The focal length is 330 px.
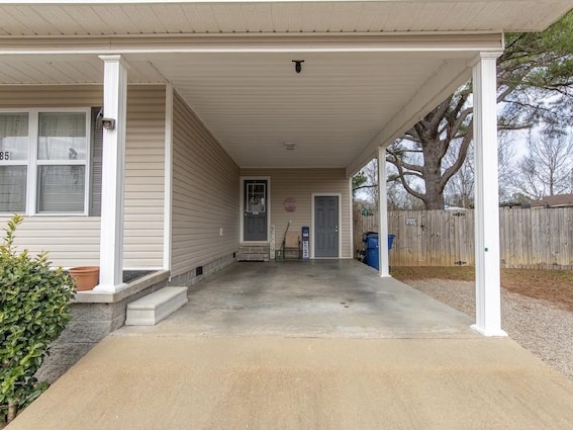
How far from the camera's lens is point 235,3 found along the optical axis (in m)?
2.66

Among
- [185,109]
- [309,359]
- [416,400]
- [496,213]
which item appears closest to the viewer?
[416,400]

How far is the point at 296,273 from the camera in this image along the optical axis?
6.80m

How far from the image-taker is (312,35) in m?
3.02

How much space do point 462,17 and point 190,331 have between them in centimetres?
360

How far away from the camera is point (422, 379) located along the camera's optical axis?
2.18 meters

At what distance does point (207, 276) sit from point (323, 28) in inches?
184

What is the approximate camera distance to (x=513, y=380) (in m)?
2.19

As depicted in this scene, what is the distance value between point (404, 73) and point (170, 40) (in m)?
2.64

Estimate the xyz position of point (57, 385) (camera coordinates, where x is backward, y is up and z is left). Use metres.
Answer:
(-2.21, -1.14, 1.54)

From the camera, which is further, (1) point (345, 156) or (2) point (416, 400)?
(1) point (345, 156)

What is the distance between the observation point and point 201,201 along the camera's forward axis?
5.82 m

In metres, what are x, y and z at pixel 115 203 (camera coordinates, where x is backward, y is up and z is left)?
(-3.02, 0.10, 1.57)

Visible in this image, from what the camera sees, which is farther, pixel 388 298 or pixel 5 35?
pixel 388 298

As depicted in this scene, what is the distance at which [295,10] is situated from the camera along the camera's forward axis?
2.71 m

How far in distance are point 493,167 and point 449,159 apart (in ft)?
56.9

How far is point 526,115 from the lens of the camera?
30.7ft

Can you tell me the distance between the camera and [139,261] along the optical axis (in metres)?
4.19

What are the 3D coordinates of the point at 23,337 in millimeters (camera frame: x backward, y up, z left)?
(-2158, -798, 1715)

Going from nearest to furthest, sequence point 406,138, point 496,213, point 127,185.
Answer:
point 496,213, point 127,185, point 406,138

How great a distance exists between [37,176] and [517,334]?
6.01m

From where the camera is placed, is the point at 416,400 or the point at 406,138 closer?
the point at 416,400

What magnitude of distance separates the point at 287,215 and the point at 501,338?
7.48m
